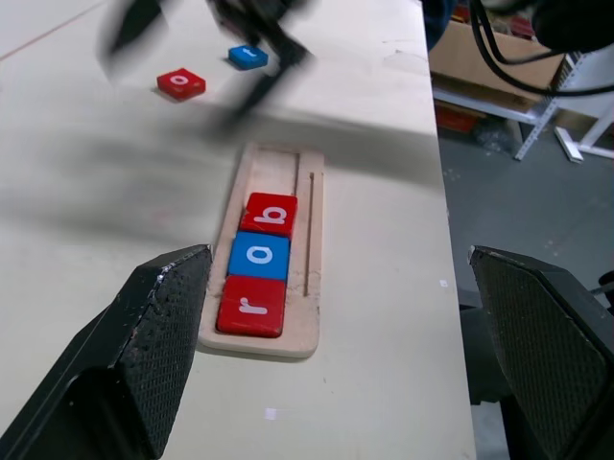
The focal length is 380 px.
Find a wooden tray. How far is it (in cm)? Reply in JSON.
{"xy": [289, 172], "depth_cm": 27.4}
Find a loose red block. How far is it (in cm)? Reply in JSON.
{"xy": [181, 84], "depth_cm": 31.7}
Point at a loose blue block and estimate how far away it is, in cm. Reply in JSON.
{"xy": [247, 57], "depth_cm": 37.3}
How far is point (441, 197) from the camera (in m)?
0.290
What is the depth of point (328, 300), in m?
0.211
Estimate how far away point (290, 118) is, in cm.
32.7
